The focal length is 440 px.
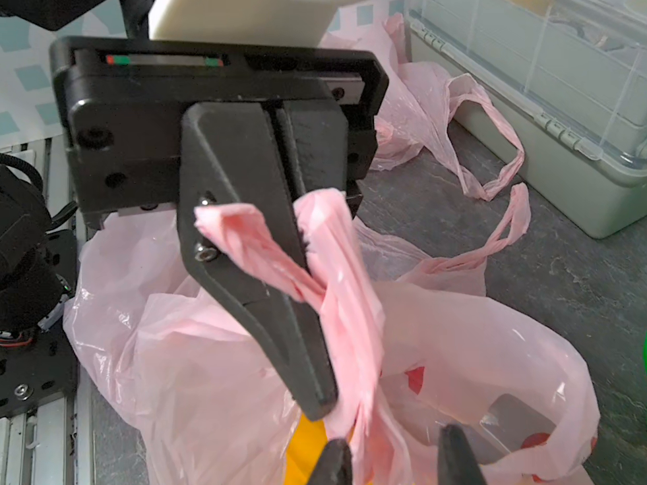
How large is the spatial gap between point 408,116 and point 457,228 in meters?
0.165

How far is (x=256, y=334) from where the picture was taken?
12.9cm

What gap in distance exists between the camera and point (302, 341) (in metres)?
0.118

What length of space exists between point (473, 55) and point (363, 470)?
1.802 feet

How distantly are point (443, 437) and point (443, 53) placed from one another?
584 mm

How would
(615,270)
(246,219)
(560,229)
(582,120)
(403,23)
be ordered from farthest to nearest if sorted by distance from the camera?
(403,23) > (560,229) > (615,270) > (582,120) > (246,219)

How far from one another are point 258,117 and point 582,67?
1.334ft

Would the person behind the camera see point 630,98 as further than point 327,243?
Yes

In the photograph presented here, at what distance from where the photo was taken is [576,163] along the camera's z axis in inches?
17.33

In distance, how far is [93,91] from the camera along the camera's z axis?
122 millimetres

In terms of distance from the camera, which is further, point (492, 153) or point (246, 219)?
point (492, 153)

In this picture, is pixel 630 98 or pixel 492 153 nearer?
pixel 630 98

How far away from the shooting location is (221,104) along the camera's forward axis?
0.132 meters

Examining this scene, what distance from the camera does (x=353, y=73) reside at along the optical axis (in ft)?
0.530

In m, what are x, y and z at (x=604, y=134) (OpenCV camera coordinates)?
(0.279, -0.100, 0.400)

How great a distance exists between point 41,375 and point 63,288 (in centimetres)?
8.0

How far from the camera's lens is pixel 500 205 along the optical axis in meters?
0.525

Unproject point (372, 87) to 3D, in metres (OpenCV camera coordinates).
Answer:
(0.020, -0.057, 0.169)

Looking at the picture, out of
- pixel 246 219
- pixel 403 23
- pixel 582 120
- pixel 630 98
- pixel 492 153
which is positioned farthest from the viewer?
pixel 403 23

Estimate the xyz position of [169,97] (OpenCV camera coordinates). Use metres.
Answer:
(-0.041, -0.038, 0.129)

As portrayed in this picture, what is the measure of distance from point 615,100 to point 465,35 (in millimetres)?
231

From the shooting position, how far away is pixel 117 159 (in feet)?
0.438

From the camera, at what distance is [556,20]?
417 mm
